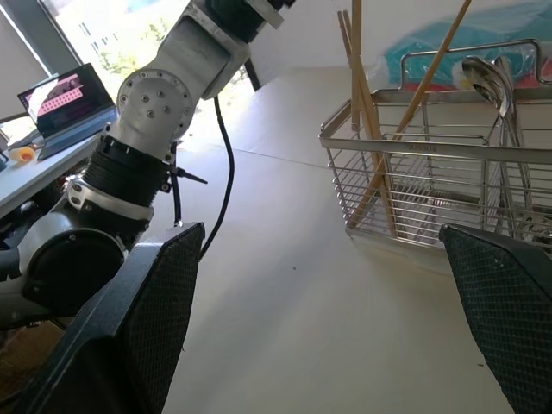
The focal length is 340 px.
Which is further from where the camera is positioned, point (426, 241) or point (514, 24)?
point (514, 24)

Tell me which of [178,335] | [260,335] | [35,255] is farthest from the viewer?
[260,335]

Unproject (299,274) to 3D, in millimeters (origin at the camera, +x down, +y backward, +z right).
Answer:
(76, -382, 31)

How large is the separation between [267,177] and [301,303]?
0.27m

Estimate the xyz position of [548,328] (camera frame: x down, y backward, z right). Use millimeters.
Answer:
(22, -61, 51)

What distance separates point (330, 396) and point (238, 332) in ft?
0.39

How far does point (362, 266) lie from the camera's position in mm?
359

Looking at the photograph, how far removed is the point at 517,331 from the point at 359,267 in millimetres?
297

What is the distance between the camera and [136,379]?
6.1cm

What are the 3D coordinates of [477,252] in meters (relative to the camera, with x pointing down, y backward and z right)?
(0.011, -0.084, 0.052)

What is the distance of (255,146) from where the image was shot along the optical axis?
67.7cm

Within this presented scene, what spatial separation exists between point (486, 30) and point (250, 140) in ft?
1.44

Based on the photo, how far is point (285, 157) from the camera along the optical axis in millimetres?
600

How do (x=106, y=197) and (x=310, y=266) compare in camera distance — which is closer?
(x=106, y=197)

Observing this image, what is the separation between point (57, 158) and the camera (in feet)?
3.65

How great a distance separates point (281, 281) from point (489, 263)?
315mm

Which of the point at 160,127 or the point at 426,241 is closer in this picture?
the point at 160,127

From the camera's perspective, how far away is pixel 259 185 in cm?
55.9

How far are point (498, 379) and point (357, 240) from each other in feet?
1.05

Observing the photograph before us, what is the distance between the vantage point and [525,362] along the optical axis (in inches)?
2.62

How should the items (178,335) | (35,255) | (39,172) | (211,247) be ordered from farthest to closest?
1. (39,172)
2. (211,247)
3. (35,255)
4. (178,335)

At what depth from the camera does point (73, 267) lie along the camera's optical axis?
23.4cm

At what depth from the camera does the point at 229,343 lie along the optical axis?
343 mm
